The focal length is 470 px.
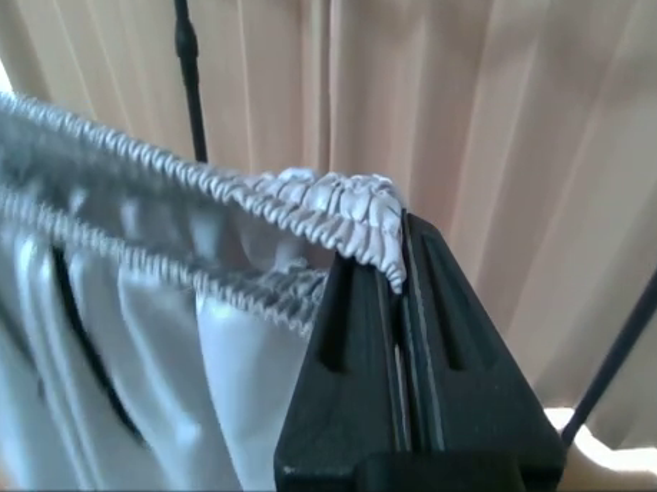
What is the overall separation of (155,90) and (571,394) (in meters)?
1.267

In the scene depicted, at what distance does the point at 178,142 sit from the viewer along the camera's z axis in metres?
1.294

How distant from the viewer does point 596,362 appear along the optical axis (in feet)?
3.076

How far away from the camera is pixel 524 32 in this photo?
0.670m

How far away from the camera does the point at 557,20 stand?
646 mm

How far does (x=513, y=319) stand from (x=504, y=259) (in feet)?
0.533

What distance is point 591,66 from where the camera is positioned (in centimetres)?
65.9

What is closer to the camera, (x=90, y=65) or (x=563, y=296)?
(x=563, y=296)

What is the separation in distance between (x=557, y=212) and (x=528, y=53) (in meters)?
0.289

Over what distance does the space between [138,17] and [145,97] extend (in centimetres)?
21.0

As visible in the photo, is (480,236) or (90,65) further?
(90,65)

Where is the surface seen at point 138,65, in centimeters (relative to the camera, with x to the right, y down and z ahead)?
(-48.1, -46.0, 120.1)

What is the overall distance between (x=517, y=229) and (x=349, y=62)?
1.479 ft

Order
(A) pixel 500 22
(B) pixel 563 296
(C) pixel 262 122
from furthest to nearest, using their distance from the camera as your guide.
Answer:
1. (C) pixel 262 122
2. (B) pixel 563 296
3. (A) pixel 500 22

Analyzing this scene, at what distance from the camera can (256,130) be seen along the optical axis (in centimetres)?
111.5

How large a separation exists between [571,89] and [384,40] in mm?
322

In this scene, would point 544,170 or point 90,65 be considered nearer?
point 544,170

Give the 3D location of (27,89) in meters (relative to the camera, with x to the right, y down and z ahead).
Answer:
(-0.972, -0.508, 1.546)

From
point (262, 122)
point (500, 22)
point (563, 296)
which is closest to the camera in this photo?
point (500, 22)

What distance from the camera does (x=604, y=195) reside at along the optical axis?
73.8 cm

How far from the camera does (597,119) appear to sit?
69.1 cm

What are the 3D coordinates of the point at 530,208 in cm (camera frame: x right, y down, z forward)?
(37.5, -7.0, 83.7)

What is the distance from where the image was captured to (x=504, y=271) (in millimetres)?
942
